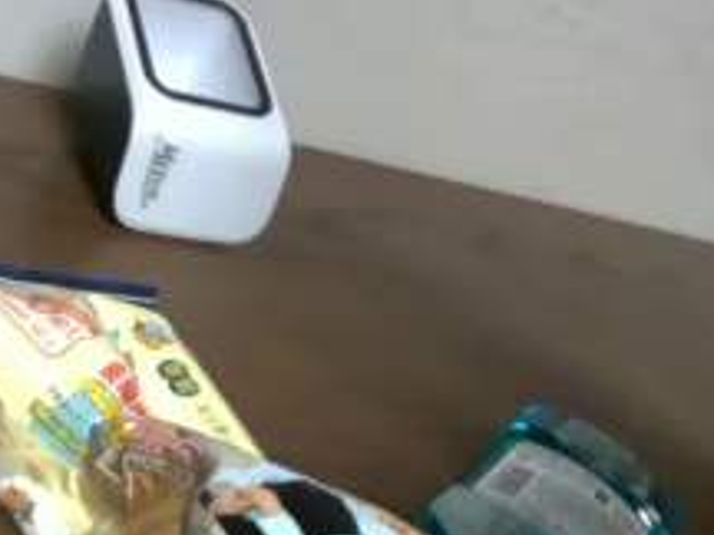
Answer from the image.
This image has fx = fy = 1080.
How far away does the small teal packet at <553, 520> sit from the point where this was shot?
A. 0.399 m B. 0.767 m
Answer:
A. 0.399 m
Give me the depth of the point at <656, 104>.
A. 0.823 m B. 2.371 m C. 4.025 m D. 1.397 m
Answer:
A. 0.823 m
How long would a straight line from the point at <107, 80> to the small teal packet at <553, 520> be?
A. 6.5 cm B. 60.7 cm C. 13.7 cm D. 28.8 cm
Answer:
D. 28.8 cm
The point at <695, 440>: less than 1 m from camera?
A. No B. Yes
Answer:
B. Yes
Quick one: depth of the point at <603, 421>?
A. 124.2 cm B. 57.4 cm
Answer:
B. 57.4 cm
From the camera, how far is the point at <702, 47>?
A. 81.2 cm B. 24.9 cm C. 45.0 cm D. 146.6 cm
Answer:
A. 81.2 cm
